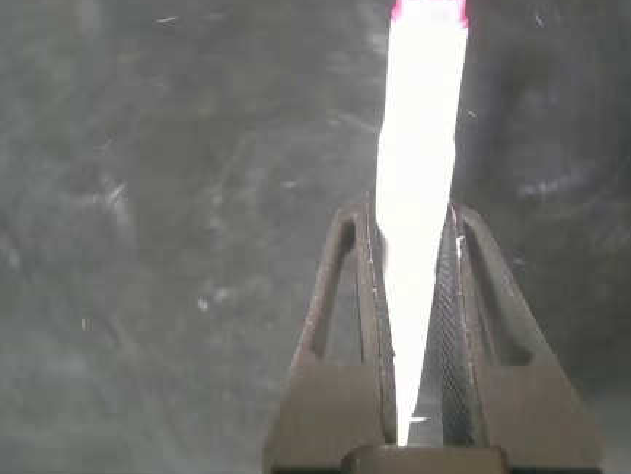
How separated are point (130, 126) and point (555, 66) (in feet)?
0.495

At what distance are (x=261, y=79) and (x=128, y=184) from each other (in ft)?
0.233

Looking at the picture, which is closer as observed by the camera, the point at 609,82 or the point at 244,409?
the point at 609,82

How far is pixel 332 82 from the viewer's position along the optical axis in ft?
0.527

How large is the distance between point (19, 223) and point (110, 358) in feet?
0.255

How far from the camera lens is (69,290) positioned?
0.231 metres

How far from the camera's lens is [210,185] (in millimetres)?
189

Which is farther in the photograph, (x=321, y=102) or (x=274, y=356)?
(x=274, y=356)

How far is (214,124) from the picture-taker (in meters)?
0.176

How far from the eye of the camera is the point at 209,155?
0.599 feet

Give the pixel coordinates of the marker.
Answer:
[420,130]

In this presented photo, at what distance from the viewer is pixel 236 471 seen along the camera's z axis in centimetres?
28.2

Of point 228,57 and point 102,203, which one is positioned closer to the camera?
point 228,57

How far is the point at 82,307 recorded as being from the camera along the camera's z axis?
23.5 cm

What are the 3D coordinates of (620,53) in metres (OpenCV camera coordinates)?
(0.096, -0.058, 0.139)

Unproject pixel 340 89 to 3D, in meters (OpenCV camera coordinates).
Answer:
(0.009, -0.050, 0.162)

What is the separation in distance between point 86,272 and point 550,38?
0.208 meters

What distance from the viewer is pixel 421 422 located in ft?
0.762
